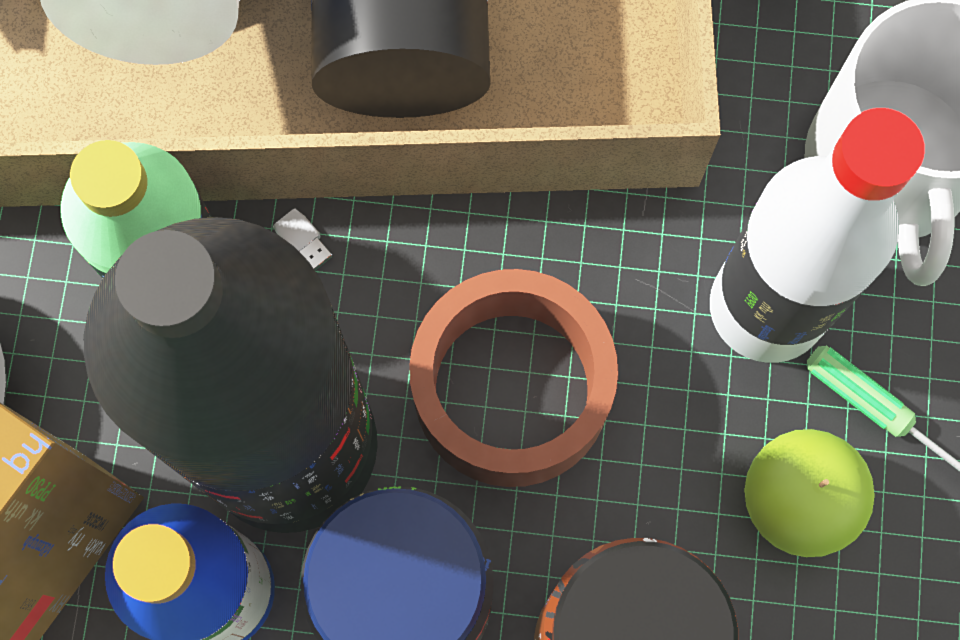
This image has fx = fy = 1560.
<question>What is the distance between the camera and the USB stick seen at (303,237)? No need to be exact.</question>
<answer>Its depth is about 79cm.</answer>
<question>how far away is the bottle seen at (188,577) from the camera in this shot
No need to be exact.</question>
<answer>Estimated at 61cm.</answer>
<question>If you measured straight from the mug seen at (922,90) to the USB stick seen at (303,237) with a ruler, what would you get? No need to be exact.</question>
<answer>Somewhere around 33cm.</answer>
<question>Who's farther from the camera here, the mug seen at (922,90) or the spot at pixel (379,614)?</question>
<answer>The mug seen at (922,90) is farther.</answer>
